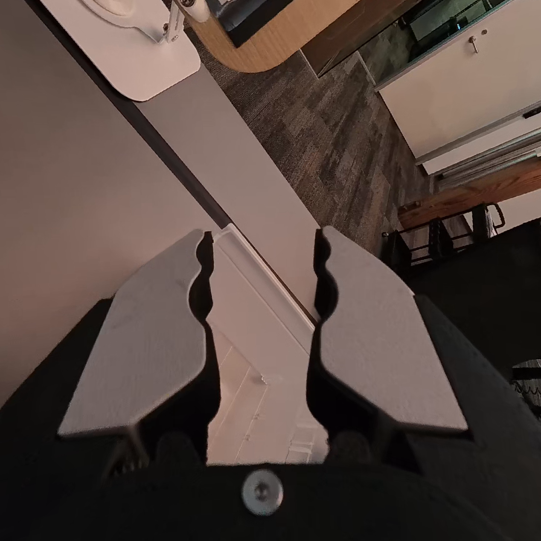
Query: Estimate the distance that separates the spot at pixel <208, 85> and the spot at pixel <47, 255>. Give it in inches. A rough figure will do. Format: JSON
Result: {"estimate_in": 13}
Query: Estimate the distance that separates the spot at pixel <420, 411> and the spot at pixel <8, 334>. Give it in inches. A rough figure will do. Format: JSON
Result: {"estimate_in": 11}
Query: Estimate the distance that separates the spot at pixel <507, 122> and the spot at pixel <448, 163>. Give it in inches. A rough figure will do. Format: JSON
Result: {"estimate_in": 25}
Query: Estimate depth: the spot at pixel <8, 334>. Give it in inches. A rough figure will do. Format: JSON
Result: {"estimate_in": 9}
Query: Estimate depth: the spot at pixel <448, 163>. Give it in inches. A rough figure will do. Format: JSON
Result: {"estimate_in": 148}
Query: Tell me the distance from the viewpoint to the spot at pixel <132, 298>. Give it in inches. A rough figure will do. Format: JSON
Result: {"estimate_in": 4}
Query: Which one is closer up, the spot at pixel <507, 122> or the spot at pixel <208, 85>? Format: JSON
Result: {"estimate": "spot at pixel <208, 85>"}
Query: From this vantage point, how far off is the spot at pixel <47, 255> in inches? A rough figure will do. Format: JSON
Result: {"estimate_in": 11}
